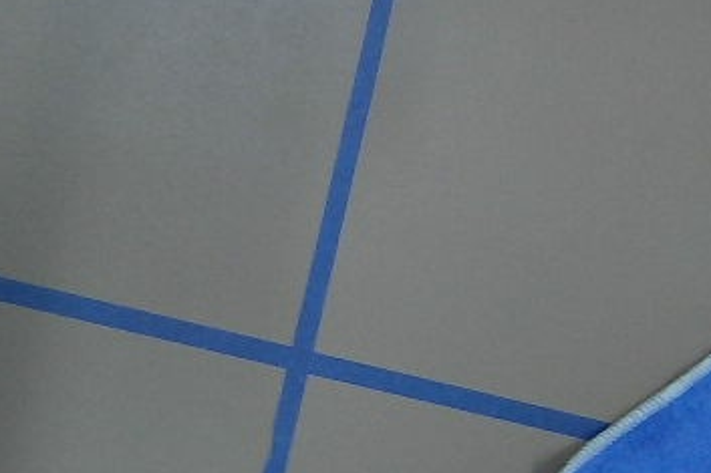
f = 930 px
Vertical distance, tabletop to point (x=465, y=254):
0.000 meters
